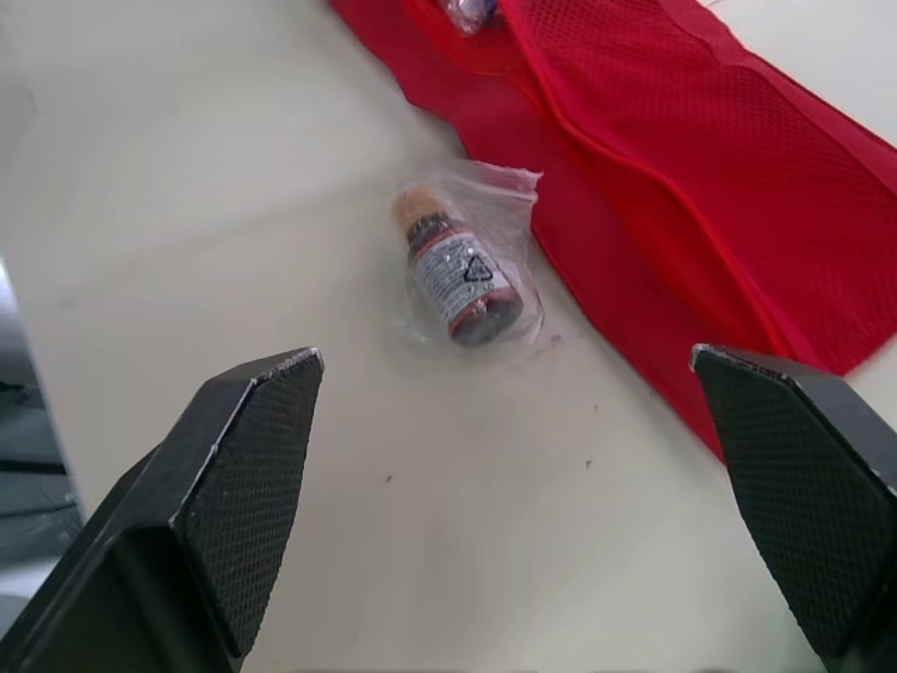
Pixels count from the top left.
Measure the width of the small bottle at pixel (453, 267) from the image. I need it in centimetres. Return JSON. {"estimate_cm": 2.5}
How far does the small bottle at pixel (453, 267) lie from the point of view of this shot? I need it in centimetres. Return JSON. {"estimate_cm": 18.7}
